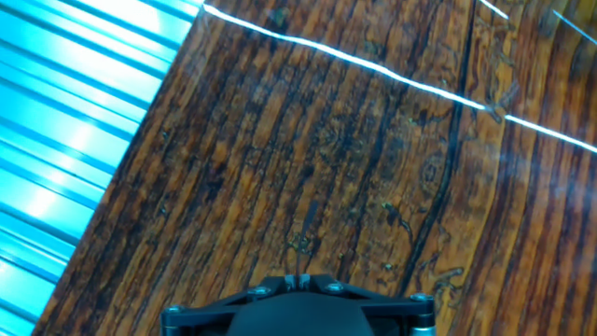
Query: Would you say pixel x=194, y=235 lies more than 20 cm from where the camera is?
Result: Yes
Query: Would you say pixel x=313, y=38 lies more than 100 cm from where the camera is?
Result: No
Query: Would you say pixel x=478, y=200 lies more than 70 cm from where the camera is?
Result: No
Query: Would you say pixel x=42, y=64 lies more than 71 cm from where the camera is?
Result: No
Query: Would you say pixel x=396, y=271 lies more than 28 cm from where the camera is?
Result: Yes
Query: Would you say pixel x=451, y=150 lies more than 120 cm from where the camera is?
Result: No
